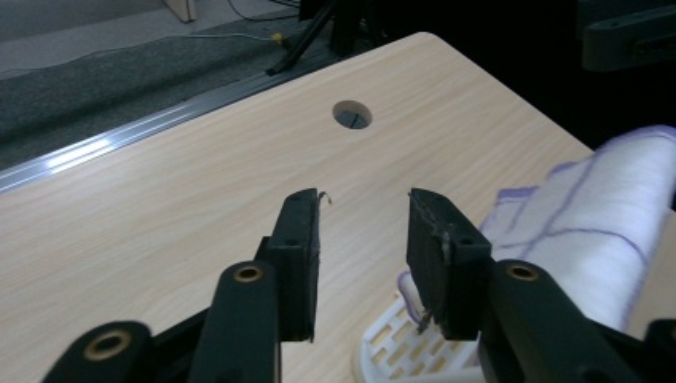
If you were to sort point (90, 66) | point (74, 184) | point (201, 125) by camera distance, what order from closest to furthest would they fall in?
point (74, 184) < point (201, 125) < point (90, 66)

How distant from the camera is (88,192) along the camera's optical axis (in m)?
0.30

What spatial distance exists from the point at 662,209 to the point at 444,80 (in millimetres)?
397

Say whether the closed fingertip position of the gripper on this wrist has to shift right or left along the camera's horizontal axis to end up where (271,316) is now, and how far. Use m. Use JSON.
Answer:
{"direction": "left", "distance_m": 0.022}

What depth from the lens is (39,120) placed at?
1.06 metres

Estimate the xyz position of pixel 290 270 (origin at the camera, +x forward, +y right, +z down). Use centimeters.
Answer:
(7.5, -1.0, 1.7)

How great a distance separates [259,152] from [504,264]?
313 mm

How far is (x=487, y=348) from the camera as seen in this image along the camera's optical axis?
2.78 inches

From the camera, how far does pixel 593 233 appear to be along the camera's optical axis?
124 millimetres

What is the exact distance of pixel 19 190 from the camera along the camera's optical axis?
11.33 inches

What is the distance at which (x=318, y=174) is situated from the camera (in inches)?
14.02

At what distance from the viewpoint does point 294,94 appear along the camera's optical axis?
0.42 meters

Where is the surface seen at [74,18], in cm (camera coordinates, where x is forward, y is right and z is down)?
(133.6, -102.3, -67.2)

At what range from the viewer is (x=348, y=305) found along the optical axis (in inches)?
11.33

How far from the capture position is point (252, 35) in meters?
1.49

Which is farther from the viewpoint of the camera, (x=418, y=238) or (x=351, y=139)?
(x=351, y=139)

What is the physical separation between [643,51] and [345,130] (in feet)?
0.89

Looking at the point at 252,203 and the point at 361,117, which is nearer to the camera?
the point at 252,203

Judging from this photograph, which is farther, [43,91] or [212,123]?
[43,91]

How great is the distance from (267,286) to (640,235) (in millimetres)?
132

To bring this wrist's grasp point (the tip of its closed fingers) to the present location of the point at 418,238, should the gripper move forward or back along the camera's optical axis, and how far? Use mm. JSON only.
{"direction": "back", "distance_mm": 18}

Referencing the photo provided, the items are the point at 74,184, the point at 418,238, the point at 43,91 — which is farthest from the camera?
the point at 43,91

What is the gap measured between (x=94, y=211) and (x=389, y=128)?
31.0 centimetres

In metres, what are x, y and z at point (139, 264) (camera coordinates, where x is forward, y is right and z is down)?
(0.273, -0.157, 0.059)

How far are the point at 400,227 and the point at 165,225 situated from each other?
0.706 feet

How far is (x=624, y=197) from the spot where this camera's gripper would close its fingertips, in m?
0.10

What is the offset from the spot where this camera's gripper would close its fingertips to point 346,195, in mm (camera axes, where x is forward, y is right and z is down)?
(237, 0, -2)
